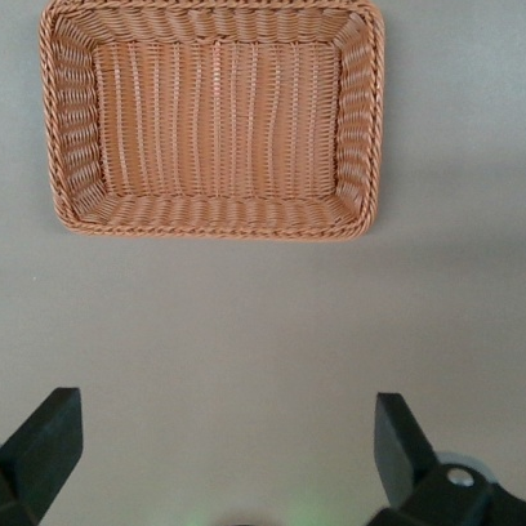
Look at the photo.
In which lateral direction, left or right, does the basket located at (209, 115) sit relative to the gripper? left
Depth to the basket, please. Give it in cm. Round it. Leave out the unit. 56
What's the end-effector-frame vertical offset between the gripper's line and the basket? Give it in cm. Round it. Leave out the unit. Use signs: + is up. 16
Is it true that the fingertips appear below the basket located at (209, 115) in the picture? yes
